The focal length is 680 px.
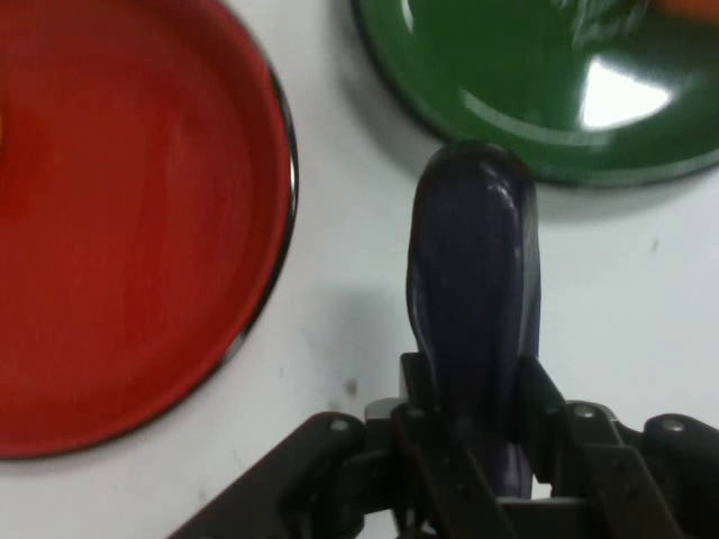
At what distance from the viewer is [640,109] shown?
32.3 cm

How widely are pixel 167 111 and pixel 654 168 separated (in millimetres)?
226

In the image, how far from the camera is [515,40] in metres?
0.330

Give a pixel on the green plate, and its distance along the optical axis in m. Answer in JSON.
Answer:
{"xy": [539, 91], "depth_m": 0.327}

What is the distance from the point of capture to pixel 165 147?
32.7cm

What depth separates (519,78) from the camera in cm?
32.8

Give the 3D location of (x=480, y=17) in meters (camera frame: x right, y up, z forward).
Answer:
(0.058, 0.122, 0.330)

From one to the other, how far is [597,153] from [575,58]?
49 mm

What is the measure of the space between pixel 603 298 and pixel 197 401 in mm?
197

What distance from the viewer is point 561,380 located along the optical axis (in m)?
0.316

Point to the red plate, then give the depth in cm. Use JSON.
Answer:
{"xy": [125, 212], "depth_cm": 32.6}

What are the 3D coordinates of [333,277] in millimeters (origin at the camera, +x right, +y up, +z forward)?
(-13, -4, 325)

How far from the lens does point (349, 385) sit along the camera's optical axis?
0.318 m

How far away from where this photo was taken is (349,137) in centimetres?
33.2

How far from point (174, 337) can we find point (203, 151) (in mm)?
89

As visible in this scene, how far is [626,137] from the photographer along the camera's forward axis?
31.9 centimetres

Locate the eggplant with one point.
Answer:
(472,303)
